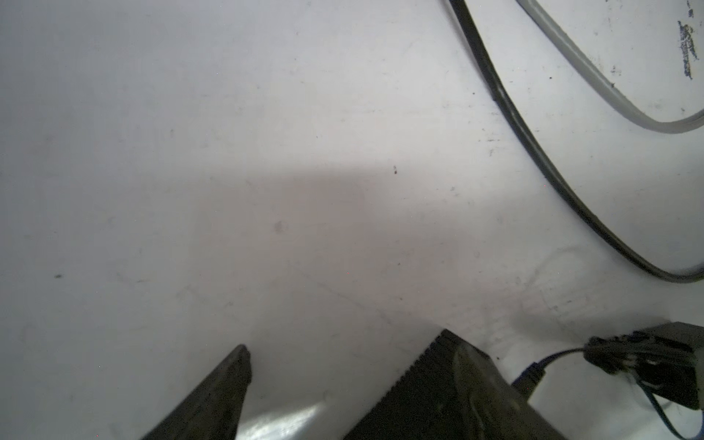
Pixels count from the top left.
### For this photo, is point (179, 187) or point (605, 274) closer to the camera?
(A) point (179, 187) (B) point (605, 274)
(A)

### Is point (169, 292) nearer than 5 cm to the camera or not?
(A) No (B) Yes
(A)

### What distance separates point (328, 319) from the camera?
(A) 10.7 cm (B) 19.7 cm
(A)

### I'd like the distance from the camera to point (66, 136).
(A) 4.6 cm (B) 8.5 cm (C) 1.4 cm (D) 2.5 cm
(B)

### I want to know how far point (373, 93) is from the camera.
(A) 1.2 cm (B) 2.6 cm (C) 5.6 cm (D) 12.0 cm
(D)

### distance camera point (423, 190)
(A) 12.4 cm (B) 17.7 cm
(A)

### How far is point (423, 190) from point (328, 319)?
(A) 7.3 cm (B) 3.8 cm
(A)

